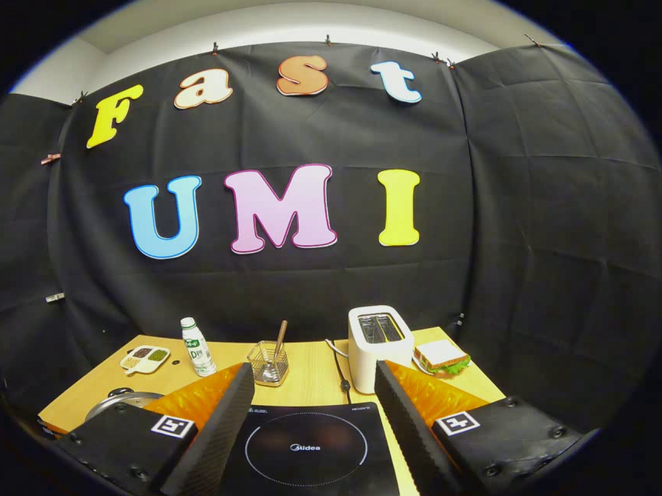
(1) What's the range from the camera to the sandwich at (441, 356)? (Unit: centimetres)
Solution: 52.1 centimetres
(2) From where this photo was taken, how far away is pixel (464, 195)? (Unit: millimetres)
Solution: 917 millimetres
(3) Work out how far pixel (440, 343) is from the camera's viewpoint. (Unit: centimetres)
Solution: 58.4 centimetres
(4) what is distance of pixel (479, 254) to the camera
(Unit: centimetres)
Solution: 92.4 centimetres
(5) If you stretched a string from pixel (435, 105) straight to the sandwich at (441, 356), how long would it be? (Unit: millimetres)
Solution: 1081 millimetres
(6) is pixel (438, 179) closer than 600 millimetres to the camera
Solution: No
